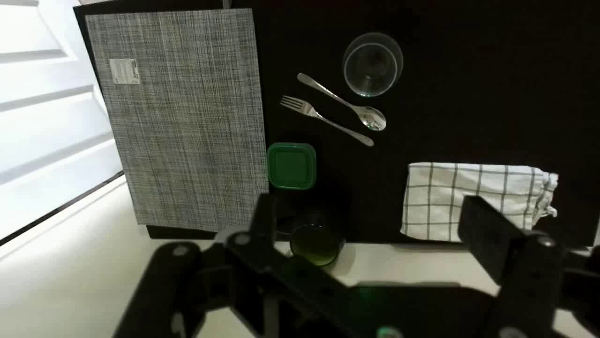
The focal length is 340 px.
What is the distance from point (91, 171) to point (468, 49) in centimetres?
109.9

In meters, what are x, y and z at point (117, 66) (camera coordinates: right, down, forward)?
(-0.350, -0.196, 0.652)

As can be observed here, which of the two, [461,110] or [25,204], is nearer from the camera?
[461,110]

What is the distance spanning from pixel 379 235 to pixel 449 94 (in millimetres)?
296

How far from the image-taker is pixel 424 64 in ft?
1.782

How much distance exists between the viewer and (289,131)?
25.15 inches

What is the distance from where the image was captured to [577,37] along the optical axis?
48.7cm

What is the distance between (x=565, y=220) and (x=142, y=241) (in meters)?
0.868

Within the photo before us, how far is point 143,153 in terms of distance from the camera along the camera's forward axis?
0.723 m

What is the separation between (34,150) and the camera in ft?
3.000

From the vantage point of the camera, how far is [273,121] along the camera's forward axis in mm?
638

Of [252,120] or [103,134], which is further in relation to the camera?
[103,134]

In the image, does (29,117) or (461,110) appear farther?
(29,117)

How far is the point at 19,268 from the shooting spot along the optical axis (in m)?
0.777

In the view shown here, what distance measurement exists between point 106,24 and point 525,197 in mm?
786

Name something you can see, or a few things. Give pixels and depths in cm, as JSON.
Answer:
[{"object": "green lidded container", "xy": [291, 166], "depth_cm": 62.7}, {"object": "fork", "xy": [330, 123], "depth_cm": 61.2}]

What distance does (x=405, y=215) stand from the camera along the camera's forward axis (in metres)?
0.633

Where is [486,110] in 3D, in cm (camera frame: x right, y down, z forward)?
(29.4, -9.6, 55.1)
